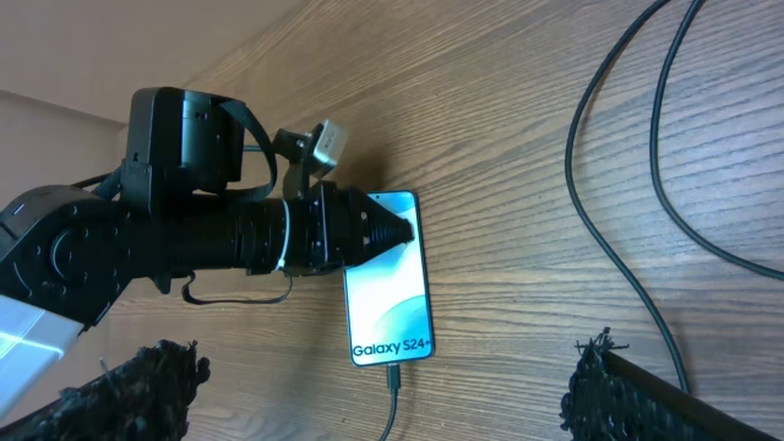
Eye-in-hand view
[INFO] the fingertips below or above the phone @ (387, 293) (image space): below
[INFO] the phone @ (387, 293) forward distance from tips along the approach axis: 238 mm
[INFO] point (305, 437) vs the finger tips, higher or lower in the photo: lower
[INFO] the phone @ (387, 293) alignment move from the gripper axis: left: 2 mm / down: 147 mm
